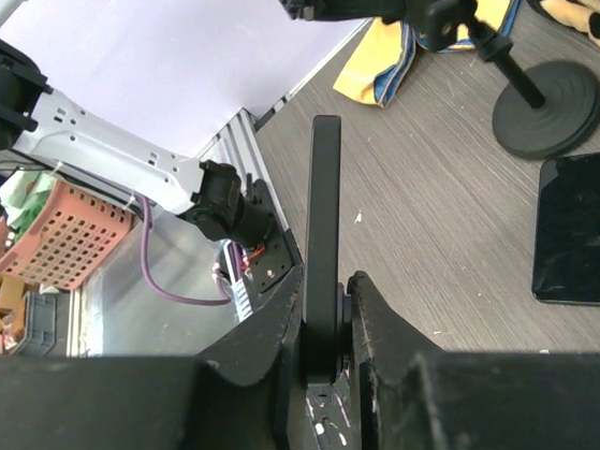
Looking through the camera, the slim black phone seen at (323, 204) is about 107 mm away.
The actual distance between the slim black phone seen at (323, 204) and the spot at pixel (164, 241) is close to 852 mm.
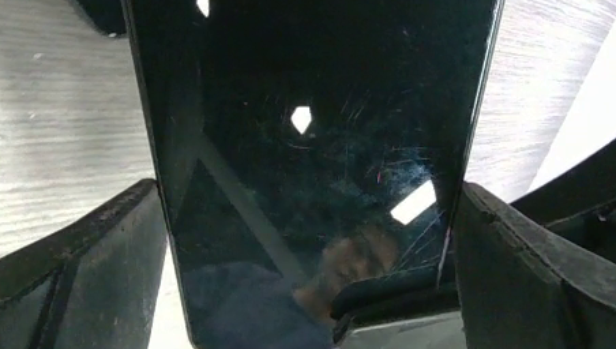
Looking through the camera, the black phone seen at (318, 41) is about 112 mm away.
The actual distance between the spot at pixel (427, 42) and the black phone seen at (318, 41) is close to 21 mm.
